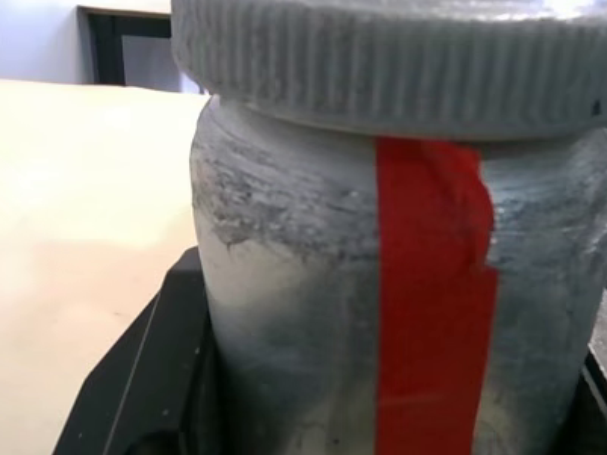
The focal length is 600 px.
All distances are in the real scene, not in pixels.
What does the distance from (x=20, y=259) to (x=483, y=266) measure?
0.332 meters

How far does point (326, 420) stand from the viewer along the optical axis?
0.061m

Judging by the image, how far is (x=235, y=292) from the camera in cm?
6.2

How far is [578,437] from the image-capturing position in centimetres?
6.3

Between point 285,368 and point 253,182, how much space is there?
0.062 ft

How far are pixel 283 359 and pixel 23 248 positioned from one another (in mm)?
328

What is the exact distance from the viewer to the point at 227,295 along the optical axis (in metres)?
0.063

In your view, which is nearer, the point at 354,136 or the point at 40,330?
the point at 354,136

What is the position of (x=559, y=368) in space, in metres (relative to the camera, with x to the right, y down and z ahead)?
(0.026, 0.014, 0.060)

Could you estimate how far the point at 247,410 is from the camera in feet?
0.219

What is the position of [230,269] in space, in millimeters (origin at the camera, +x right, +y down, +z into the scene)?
(-7, 4, 61)

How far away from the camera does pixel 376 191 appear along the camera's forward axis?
54mm

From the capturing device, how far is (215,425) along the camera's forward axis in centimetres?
6.9

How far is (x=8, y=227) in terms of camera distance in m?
0.370

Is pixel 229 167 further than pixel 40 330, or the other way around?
pixel 40 330

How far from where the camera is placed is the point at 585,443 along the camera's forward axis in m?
0.062

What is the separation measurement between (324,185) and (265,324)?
0.051ft

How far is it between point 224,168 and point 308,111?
0.011m

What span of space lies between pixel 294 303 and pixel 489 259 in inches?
0.74

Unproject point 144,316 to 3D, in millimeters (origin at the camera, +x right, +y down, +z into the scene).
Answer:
(-19, 10, 71)

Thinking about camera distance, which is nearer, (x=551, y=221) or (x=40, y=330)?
(x=551, y=221)
